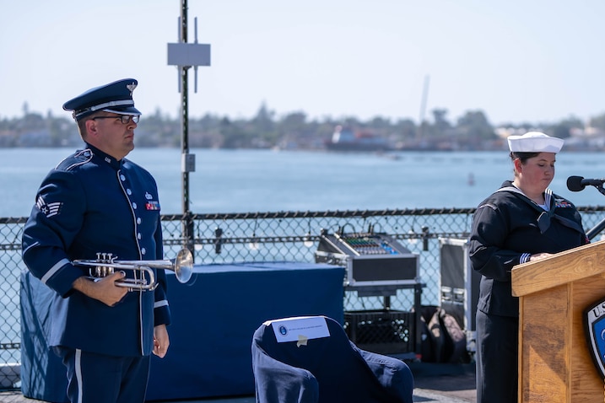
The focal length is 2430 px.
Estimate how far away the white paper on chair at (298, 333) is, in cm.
1173.4
